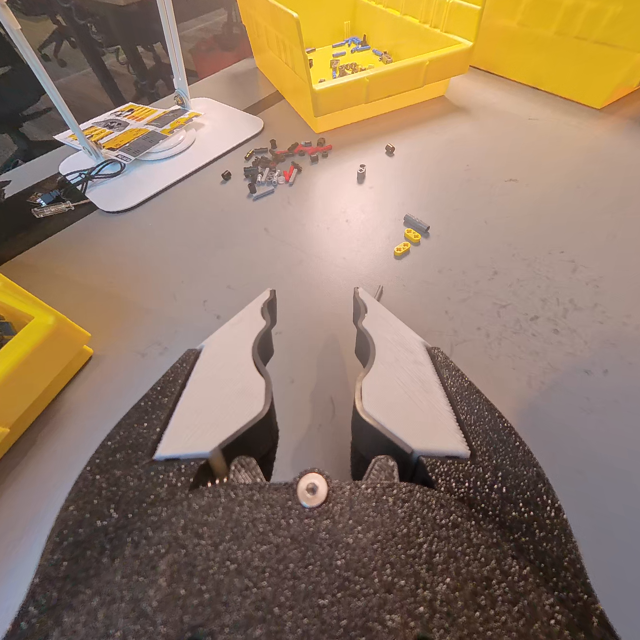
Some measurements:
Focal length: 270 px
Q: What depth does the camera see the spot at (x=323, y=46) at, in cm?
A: Maybe 47.1 centimeters.
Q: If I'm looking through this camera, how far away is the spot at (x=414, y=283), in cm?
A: Depth: 21.0 centimeters.
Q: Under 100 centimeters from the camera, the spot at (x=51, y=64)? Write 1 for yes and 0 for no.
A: 0
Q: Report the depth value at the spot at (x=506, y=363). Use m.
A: I'd estimate 0.172 meters.
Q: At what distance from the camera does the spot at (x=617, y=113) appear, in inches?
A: Roughly 11.9 inches from the viewpoint.
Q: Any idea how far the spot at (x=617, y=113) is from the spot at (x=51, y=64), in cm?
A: 443.6 centimeters
